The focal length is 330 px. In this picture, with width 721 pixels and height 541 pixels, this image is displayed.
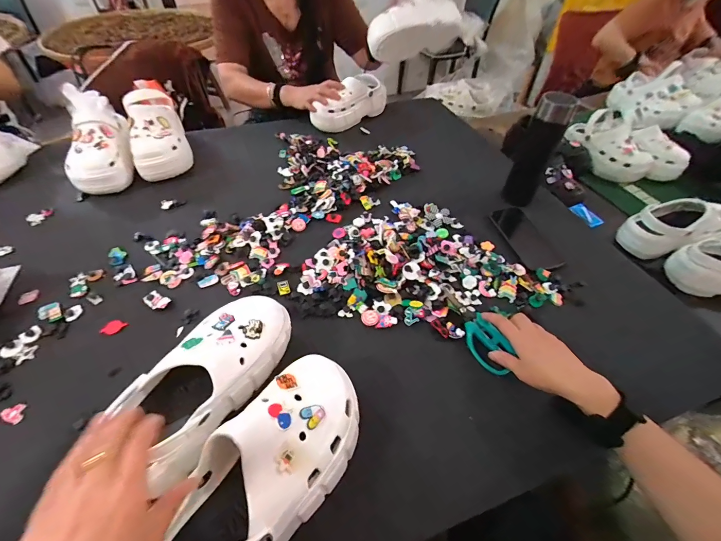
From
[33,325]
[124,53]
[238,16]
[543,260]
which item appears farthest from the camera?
[124,53]

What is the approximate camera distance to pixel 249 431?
305 millimetres

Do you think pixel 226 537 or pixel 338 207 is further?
pixel 338 207

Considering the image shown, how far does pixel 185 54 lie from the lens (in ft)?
4.576

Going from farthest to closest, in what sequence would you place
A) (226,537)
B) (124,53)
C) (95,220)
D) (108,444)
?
1. (124,53)
2. (95,220)
3. (226,537)
4. (108,444)

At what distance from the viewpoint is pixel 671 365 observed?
541 millimetres

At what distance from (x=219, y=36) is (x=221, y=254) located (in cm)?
86.1

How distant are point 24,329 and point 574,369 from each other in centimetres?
74.8

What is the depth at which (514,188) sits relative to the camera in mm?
719

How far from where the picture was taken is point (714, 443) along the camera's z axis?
0.539m

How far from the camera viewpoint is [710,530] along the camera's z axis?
0.303 meters

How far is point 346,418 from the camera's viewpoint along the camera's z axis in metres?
0.358

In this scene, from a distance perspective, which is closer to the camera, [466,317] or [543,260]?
[466,317]

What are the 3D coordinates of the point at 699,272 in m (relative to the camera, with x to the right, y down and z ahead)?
(0.680, 0.003, 0.657)

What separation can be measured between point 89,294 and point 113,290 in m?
0.035

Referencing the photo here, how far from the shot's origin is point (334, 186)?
2.325 feet

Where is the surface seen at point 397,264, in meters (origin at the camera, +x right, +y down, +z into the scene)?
(0.063, -0.010, 0.552)

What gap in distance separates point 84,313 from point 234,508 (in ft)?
1.297

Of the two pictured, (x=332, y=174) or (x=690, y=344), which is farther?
(x=332, y=174)

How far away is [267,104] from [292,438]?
0.961m

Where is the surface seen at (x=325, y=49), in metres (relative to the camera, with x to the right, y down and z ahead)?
(-0.126, -0.804, 1.201)

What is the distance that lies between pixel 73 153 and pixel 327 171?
0.499 meters

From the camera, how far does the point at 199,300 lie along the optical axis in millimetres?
528
